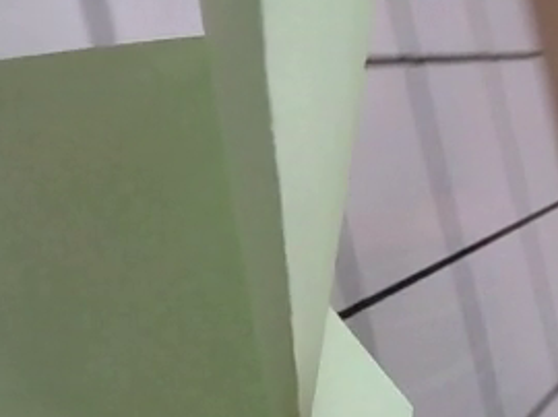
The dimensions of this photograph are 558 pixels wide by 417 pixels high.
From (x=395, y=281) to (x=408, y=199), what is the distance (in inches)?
1.68

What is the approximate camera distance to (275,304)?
8.5 centimetres

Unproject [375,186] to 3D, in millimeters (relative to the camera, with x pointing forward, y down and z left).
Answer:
(354, -9, -42)

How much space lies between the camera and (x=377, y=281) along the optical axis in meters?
0.342

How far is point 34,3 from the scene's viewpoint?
0.742ft

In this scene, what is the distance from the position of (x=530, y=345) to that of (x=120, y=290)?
36.6 cm

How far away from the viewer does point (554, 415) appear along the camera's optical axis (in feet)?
1.543

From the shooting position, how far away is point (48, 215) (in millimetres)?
141

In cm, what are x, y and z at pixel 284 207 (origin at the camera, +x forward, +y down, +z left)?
(8.4, 0.0, -0.1)

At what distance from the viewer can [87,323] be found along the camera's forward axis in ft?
0.460

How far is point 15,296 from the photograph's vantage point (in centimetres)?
14.3

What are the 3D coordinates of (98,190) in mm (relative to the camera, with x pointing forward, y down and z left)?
(138, -3, 31)

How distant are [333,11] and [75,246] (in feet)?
0.221

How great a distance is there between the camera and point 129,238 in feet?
0.451

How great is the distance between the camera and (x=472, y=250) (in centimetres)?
42.2

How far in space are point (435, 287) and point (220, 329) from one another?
0.856 ft
